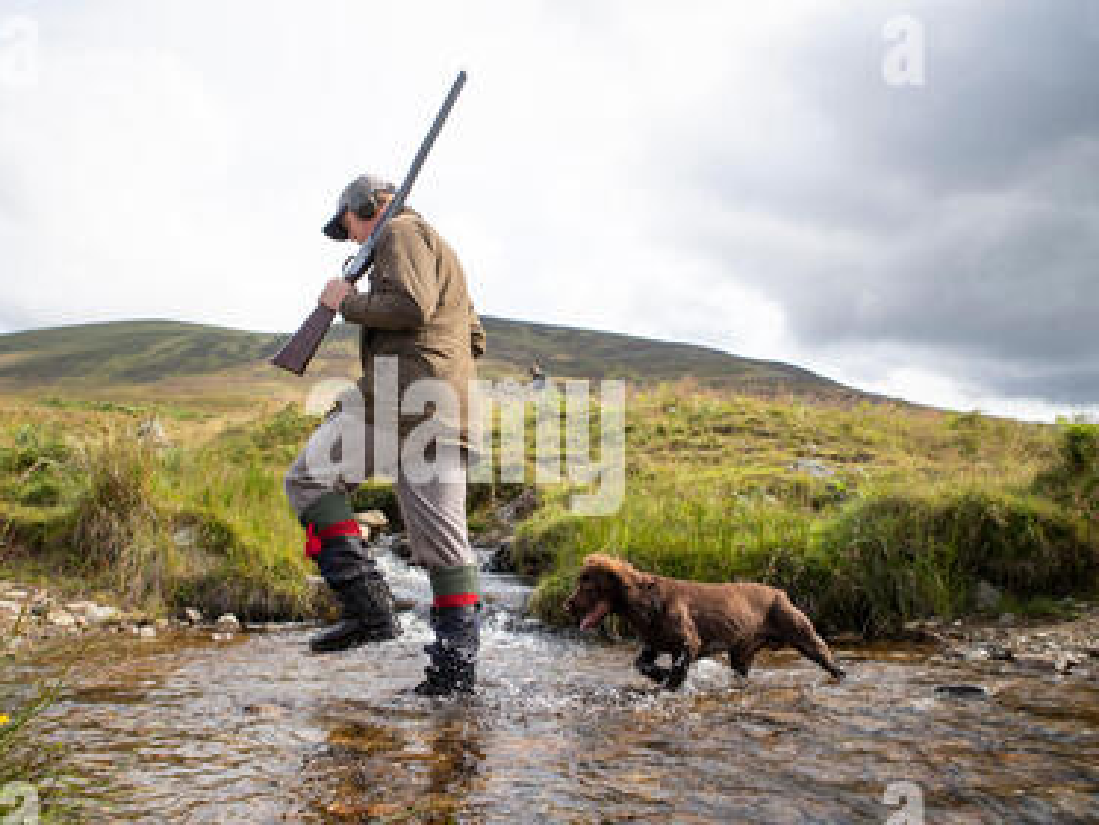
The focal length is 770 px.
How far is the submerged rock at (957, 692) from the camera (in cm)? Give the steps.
Opposite edges: (934, 690), (987, 692)
True size ≈ 35.4 cm
Size in pixels = √((987 − 934)² + (692 − 690)²) = 53 px
Depth = focal length × true size ÷ size in pixels = 770 × 35.4 ÷ 53 = 514.3 cm
